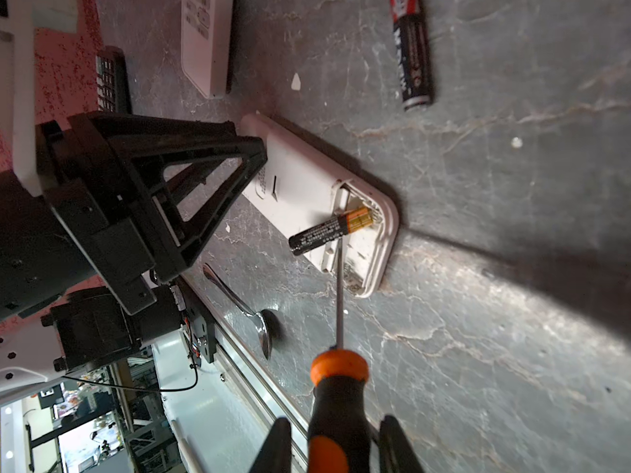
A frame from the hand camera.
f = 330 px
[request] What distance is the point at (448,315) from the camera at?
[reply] Roughly 142 mm.
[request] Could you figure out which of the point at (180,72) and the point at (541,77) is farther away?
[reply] The point at (180,72).
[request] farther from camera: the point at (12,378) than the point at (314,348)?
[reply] Yes.
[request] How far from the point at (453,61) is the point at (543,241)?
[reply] Roughly 68 mm.
